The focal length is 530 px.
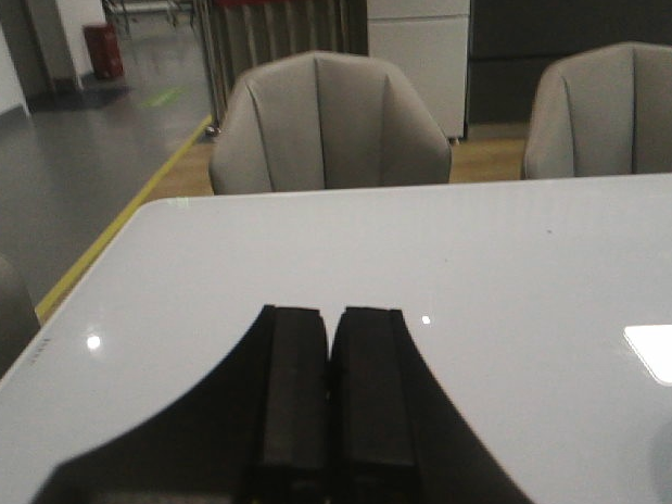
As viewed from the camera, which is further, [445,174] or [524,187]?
[445,174]

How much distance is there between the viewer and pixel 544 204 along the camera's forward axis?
0.80 metres

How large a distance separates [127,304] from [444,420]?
2.003 feet

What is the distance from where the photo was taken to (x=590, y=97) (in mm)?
999

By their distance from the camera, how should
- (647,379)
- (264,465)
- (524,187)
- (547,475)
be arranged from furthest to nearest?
(524,187) > (647,379) > (547,475) > (264,465)

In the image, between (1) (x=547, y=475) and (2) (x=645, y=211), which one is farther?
(2) (x=645, y=211)

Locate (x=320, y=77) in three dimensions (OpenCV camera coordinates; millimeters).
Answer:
(-32, -365, 1101)

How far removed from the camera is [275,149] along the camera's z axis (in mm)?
1089

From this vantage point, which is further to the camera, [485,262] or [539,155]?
[539,155]

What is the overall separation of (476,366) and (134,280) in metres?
0.43

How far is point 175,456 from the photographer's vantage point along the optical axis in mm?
67

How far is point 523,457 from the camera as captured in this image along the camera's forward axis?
1.364 feet

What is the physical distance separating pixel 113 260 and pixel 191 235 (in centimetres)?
11.1

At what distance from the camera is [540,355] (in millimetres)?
514

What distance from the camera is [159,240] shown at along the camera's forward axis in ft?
2.53

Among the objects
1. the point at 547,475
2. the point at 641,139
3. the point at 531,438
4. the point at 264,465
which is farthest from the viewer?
the point at 641,139

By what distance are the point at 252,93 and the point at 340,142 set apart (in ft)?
0.68

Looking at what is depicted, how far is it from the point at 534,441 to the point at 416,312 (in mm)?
190

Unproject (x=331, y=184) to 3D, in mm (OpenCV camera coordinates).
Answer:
(-9, -148, 1152)

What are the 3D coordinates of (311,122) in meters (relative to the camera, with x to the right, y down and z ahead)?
(-0.053, -0.274, 1.111)

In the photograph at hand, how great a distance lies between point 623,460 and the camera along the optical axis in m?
0.41

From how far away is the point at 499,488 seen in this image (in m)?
0.07

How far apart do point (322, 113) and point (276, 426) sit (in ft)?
3.56
